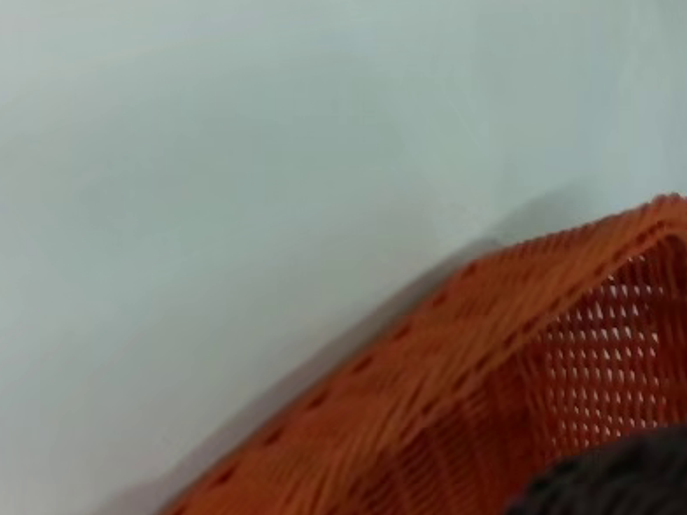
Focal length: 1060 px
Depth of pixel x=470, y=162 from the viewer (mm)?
Around 446 millimeters.
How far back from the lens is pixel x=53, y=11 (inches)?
Around 11.8 inches.
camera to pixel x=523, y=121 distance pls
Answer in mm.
Around 469 millimeters.
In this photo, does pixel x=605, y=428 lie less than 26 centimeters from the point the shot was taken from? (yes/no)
No.
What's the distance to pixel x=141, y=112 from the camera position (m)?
Around 0.325 meters.
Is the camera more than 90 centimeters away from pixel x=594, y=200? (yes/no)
No.
